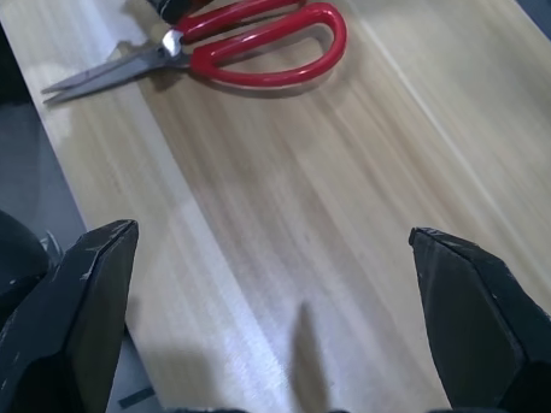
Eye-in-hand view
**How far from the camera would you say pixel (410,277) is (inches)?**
It's 9.2 in away.

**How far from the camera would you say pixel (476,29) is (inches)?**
It's 11.6 in away.

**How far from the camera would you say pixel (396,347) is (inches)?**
It's 8.7 in away.

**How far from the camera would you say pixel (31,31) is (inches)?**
It's 10.2 in away.

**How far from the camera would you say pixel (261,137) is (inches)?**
It's 10.0 in away.

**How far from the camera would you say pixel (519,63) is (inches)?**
It's 11.4 in away.

